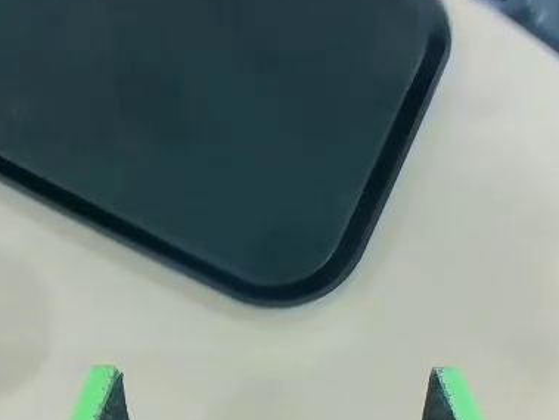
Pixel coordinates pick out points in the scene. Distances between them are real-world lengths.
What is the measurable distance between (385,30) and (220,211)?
0.560ft

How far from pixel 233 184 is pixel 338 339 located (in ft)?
0.392

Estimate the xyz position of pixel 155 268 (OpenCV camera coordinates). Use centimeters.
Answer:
(-7.7, 3.6, 32.3)

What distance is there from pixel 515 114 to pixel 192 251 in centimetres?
25.6

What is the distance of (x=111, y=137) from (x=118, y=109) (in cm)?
1.9

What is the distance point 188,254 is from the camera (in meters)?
0.320

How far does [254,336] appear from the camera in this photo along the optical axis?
328 mm

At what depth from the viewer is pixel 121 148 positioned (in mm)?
322

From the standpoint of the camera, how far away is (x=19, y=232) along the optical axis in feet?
1.022

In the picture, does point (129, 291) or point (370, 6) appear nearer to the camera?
point (129, 291)

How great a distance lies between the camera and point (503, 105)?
37.1cm

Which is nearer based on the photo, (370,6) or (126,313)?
(126,313)

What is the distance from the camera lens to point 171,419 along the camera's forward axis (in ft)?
1.033

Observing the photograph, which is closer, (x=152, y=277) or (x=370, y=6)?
(x=152, y=277)

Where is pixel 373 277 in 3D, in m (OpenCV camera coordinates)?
(0.062, 0.044, 0.343)

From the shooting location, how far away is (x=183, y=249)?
1.048 ft

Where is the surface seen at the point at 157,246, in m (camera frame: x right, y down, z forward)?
(-0.074, 0.022, 0.317)

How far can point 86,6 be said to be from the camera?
330 millimetres

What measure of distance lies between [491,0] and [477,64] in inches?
33.81

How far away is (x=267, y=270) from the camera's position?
0.326 m

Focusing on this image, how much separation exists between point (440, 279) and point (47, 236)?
0.853 feet
